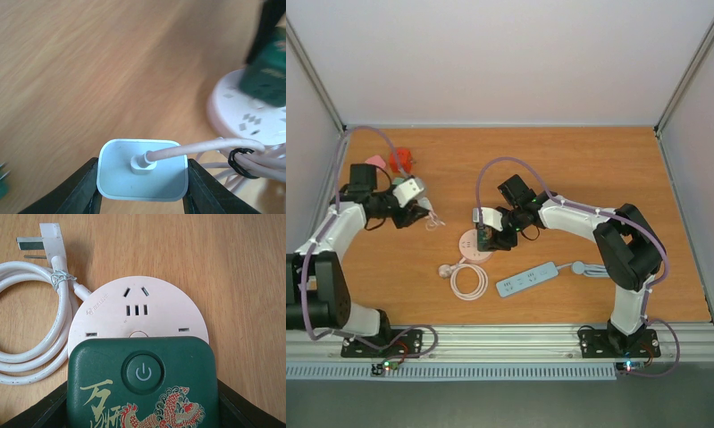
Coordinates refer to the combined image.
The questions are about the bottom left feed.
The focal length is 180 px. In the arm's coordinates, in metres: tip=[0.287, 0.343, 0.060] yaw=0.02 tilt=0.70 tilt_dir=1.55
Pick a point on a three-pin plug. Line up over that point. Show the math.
Three-pin plug: pixel (50, 240)
Spot straight below the gripper: (142, 381)
Offset right in the picture: about -0.075 m
Offset up in the picture: about 0.108 m
Picture right, in the arm's axes = (cos(yaw), sin(yaw)) = (cos(0.02), sin(0.02)) = (1.000, 0.020)
Picture up, in the arm's axes = (-sin(yaw), cos(yaw)) = (-0.020, 1.000)
Move = offset right * picture right + offset up * picture up = -0.075 * (1.000, 0.020) + 0.108 * (-0.020, 1.000) = (-0.077, 0.106) m
New position = tip + move = (0.287, 0.343) + (-0.077, 0.106) = (0.210, 0.449) m
Length of the move = sqrt((-0.077)^2 + 0.106^2) = 0.131 m
Lined up before moving (within 0.02 m)? 0.131 >= 0.02, so no
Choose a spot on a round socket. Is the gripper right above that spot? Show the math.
Round socket: pixel (139, 309)
Spot straight below the gripper: (142, 381)
Offset right in the picture: about -0.001 m
Offset up in the picture: about 0.048 m
Picture right, in the arm's axes = (cos(yaw), sin(yaw)) = (cos(0.02), sin(0.02)) = (1.000, 0.020)
Picture up, in the arm's axes = (-sin(yaw), cos(yaw)) = (-0.020, 1.000)
Move = offset right * picture right + offset up * picture up = -0.001 * (1.000, 0.020) + 0.048 * (-0.020, 1.000) = (-0.002, 0.048) m
New position = tip + move = (0.287, 0.343) + (-0.002, 0.048) = (0.285, 0.391) m
Length of the move = sqrt((-0.002)^2 + 0.048^2) = 0.048 m
Lined up (within 0.02 m)? 0.048 >= 0.02, so no
